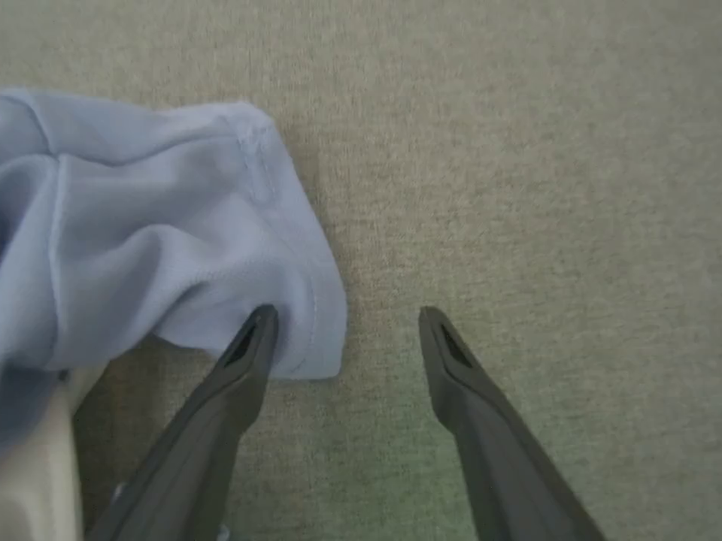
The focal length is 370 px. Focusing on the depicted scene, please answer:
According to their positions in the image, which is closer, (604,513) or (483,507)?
(483,507)

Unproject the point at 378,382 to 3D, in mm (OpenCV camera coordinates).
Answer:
(6, 40, 133)

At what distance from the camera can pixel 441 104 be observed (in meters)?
0.172

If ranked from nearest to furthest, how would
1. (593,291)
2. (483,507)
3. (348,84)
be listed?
1. (483,507)
2. (593,291)
3. (348,84)

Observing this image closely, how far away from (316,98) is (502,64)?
3.57 inches

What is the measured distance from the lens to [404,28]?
18.4cm

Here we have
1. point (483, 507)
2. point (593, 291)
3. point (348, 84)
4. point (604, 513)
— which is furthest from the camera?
point (348, 84)

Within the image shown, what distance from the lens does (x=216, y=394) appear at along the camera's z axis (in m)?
0.076

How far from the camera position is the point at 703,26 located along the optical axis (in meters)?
0.184

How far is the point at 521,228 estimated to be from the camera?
0.504 ft

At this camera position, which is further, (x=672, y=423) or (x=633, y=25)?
(x=633, y=25)

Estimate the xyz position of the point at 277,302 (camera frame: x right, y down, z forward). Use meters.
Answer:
(-0.025, 0.009, 0.109)

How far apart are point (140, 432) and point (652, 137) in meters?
0.242

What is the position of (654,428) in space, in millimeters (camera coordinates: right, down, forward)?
(104, 56, 132)

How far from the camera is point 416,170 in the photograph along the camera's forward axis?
161 millimetres

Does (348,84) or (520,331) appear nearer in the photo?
(520,331)

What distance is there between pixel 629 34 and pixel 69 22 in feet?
0.959

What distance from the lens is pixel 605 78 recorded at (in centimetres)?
17.5

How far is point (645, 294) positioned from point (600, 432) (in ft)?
0.188

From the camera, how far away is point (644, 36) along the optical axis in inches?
7.11

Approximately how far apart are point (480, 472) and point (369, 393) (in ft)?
0.211

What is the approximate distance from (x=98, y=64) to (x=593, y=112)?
0.244 metres

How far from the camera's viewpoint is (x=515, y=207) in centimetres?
15.6
